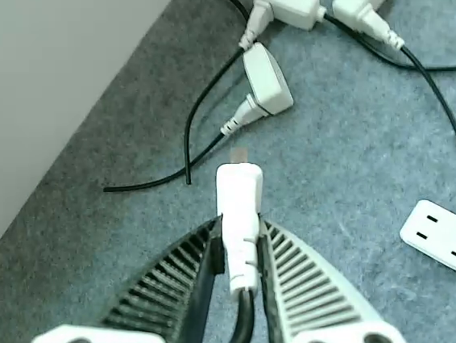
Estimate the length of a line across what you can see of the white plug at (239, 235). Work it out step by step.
Actual size ≈ 4.3 cm
Edges: (239, 163), (239, 288)
Size in the image = 288 - 163 = 125 px
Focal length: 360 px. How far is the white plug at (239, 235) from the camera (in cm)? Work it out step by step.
Depth = focal length × actual size / size in the image = 360 × 4.3 / 125 = 12.4 cm
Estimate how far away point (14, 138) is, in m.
0.319
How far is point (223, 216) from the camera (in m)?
0.127
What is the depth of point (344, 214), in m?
0.261
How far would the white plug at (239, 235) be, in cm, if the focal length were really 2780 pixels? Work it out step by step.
Depth = focal length × actual size / size in the image = 2780 × 4.3 / 125 = 95.6 cm
